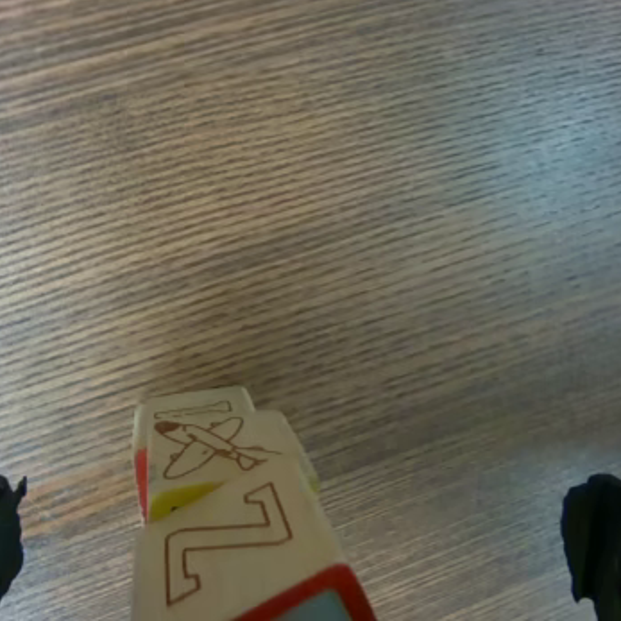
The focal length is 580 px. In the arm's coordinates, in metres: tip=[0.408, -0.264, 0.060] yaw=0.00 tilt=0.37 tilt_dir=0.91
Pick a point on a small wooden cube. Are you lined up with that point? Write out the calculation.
Small wooden cube: at (240, 559)
Where the gripper would land: (295, 505)
Gap right in the image ≈ -0.011 m
Gap up in the image ≈ 0.001 m
Image right, in the arm's axes = (cos(yaw), sin(yaw)) = (cos(0.00), sin(0.00)) = (1.000, 0.000)
Image up, in the arm's axes = (-sin(yaw), cos(yaw)) = (0.000, 1.000)
Move = gap right × image right + gap up × image up = -0.011 × (1.000, 0.000) + 0.001 × (0.000, 1.000) = (-0.011, 0.001) m
Goal = tip + move = (0.408, -0.264) + (-0.011, 0.001) = (0.397, -0.263) m
Distance to move = √((-0.011)² + 0.001²) = 0.011 m
Lined up (within 0.02 m)? 0.011 < 0.02, so yes
